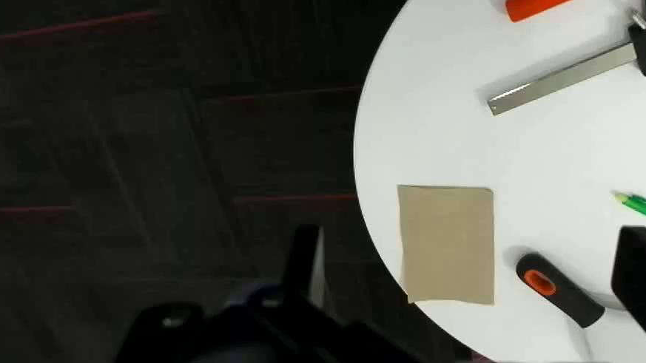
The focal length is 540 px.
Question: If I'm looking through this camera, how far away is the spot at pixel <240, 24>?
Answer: roughly 134.8 centimetres

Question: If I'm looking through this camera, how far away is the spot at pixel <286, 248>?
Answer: roughly 166.6 centimetres

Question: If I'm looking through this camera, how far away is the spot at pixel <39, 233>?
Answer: roughly 197.7 centimetres

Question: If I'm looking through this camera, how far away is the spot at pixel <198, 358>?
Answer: roughly 10.2 centimetres

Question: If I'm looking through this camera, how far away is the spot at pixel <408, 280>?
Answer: roughly 66.3 centimetres

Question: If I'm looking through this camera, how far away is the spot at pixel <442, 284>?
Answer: roughly 65.1 centimetres

